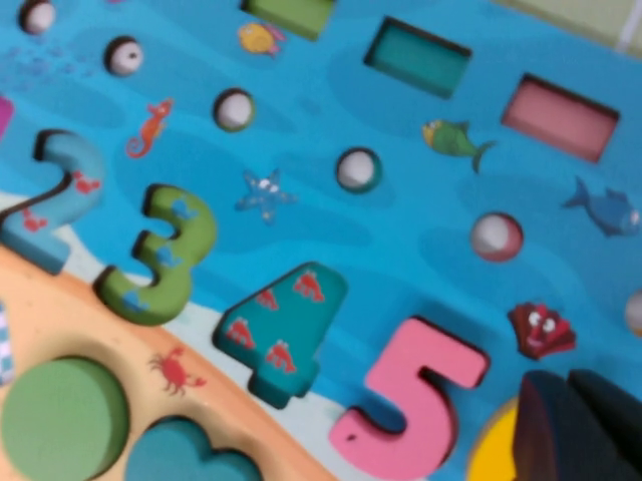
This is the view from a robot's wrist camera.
Q1. How far apart, point to point, are the blue board seen at (302, 131) and the spot at pixel (477, 251)? A rough figure will do.
A1. 0.05 m.

Q2. What's the range from the camera to the spot at pixel (62, 259)? A rough figure will do.
A2. 0.17 m.

Q3. Is the distance from the camera to the spot at pixel (618, 433) smaller than the distance from the camera to the spot at pixel (166, 24)? Reply YES or NO.
A3. YES.

Q4. How far into the scene is the blue board seen at (302, 131), counting from the camera? A rough figure will do.
A4. 0.15 m.

Q5. How far are the spot at pixel (180, 163) and the spot at pixel (548, 317) from each other? A rough figure will do.
A5. 0.10 m.

Q6. What's the as-the-crow-flies distance from the spot at pixel (549, 158) to the spot at pixel (62, 259)? A rough figure will do.
A6. 0.13 m.

